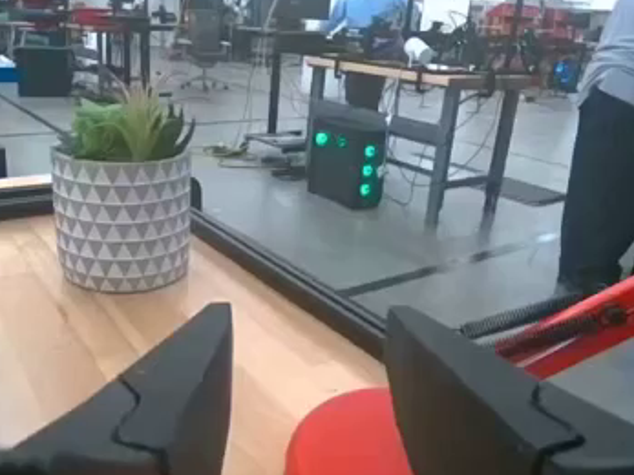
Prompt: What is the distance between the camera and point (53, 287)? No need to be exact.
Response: 54 centimeters

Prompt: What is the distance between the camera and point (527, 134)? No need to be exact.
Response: 471 centimeters

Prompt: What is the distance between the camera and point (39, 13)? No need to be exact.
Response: 410 centimeters

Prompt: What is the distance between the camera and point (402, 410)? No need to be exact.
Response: 10 centimeters

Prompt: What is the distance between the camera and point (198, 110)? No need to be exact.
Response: 456 centimeters

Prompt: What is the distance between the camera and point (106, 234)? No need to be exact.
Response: 51 centimeters

